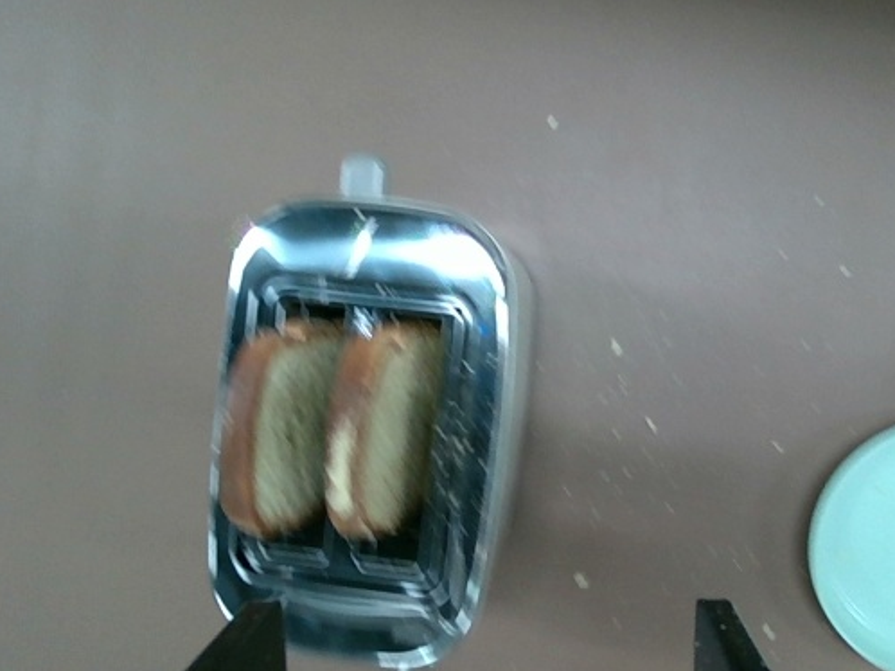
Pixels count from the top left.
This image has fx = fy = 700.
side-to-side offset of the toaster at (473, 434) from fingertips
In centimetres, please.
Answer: Left 2.2 cm.
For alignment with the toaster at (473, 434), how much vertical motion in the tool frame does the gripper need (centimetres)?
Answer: Up 0.2 cm.
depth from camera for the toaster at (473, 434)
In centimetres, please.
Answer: Roughly 36.1 cm.
